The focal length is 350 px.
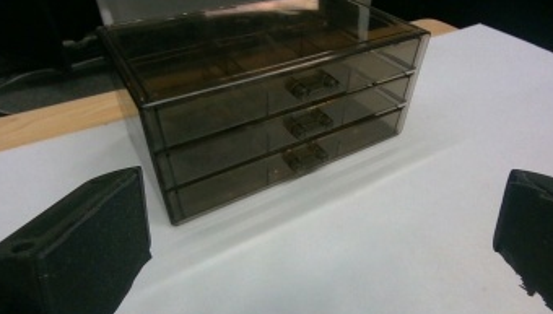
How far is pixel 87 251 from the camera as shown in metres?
0.067

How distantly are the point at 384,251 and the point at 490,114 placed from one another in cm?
23.8

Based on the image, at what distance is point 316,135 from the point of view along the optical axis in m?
0.286

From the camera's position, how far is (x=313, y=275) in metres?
0.235

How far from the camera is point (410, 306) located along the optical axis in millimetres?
218

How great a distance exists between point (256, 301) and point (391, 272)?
9.3 cm

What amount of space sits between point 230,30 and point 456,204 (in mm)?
233

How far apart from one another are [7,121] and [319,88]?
357 mm

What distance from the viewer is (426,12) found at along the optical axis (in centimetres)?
114.7

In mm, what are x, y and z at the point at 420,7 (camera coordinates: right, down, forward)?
(478, -496, 1166)

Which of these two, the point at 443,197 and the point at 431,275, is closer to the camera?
the point at 431,275

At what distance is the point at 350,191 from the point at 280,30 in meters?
0.146

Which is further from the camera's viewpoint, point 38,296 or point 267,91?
point 267,91

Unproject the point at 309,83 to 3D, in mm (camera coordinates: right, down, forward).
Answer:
(24, -52, 251)

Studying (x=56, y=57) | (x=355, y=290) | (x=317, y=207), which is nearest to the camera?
(x=355, y=290)

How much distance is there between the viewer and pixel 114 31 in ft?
0.914

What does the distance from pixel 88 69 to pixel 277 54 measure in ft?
6.189

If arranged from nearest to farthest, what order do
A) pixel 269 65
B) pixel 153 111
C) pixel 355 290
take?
pixel 153 111, pixel 355 290, pixel 269 65

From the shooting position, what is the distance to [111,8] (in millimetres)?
1508

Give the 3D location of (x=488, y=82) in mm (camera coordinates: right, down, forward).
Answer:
(268, -94, 437)

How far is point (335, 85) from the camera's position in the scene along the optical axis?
261 mm

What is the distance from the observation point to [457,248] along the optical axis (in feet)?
0.827

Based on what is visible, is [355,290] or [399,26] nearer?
[355,290]
